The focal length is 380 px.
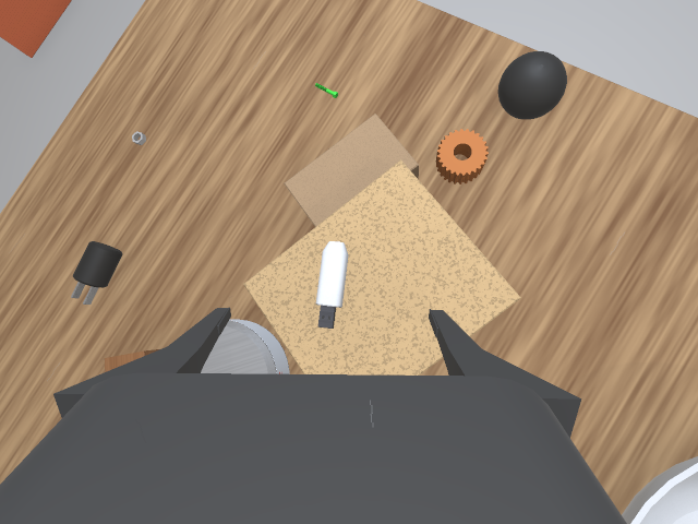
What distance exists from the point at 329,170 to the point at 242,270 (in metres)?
0.105

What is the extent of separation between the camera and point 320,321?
8.20 inches

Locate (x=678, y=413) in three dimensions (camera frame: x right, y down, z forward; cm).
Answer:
(20.6, 9.4, 23.7)

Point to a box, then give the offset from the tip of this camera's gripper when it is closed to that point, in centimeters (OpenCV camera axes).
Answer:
(381, 284), offset (2.8, -1.2, 3.0)

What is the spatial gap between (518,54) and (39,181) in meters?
0.423

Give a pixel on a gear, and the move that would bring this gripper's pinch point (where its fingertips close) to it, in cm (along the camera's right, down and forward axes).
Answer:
[465,149], offset (9.3, -10.6, 8.8)

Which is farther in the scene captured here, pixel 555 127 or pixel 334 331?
pixel 555 127

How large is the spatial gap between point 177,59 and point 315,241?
0.244 m

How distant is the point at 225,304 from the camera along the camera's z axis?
0.297 meters

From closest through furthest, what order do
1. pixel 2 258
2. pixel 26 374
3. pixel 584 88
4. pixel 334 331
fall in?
pixel 334 331 < pixel 584 88 < pixel 26 374 < pixel 2 258

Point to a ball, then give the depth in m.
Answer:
(532,85), 0.243 m

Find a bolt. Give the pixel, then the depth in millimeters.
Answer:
(327, 91), 306 millimeters

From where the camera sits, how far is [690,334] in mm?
242

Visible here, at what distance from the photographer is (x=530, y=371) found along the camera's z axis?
254 mm

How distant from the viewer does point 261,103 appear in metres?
0.319

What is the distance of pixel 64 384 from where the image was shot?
0.309 metres

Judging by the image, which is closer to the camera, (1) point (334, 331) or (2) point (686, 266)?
(1) point (334, 331)

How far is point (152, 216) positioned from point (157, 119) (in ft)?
0.289

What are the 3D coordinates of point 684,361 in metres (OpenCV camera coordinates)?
(0.213, 0.063, 0.240)

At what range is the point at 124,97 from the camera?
34.3cm

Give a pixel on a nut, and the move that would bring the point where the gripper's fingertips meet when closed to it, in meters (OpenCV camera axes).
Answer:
(136, 137), offset (-0.176, -0.134, 0.146)

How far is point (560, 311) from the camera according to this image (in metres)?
0.257

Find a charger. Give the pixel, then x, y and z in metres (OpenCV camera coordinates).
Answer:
(95, 269), at (-0.198, 0.006, 0.296)
